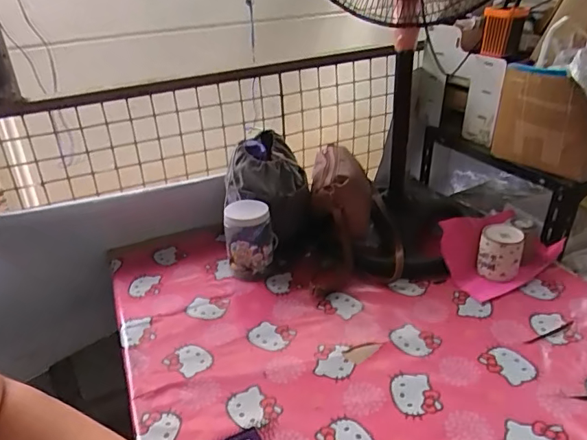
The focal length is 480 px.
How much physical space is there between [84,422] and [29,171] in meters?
0.869

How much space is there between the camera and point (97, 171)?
1083mm

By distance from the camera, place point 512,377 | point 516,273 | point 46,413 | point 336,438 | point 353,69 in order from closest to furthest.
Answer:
1. point 46,413
2. point 336,438
3. point 512,377
4. point 516,273
5. point 353,69

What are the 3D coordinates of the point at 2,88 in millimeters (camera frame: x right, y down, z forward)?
(-560, -252, 889)

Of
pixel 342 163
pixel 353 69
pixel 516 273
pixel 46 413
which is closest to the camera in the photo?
pixel 46 413

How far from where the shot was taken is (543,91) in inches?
39.82

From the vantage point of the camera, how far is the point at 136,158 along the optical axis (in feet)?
3.645

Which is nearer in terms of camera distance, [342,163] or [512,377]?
[512,377]

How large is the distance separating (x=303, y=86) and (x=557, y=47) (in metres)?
0.562

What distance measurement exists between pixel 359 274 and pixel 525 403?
1.329ft

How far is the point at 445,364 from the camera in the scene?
816mm

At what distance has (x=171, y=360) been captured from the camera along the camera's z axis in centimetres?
84.4

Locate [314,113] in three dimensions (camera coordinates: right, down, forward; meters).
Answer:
(0.056, -0.289, 1.303)

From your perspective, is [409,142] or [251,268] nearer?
[251,268]

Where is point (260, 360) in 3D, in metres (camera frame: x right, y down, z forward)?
(-0.059, 0.249, 0.851)

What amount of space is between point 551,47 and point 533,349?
2.032 ft

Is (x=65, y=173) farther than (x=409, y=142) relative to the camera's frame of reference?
No

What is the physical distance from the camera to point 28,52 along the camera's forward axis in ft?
5.269

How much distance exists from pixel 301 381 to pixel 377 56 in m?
0.885

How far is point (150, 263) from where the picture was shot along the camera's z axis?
1120mm

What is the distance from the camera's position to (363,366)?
0.824m

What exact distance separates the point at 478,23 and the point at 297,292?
787 mm

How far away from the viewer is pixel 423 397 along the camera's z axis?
0.757 metres
